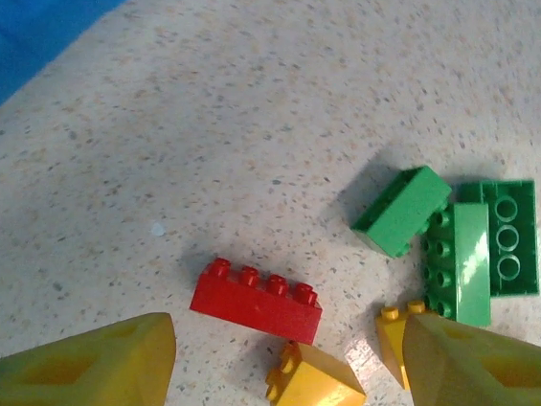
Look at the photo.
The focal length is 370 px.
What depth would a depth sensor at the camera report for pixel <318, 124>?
Roughly 21.7 cm
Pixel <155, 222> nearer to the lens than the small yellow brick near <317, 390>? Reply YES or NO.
NO
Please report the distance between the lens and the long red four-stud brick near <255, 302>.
Roughly 18.4 cm
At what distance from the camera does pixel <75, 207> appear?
Roughly 21.2 cm
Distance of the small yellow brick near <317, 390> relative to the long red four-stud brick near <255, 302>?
Roughly 5.4 cm
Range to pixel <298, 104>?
Roughly 21.6 cm
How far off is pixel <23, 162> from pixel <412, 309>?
Roughly 23.4 cm
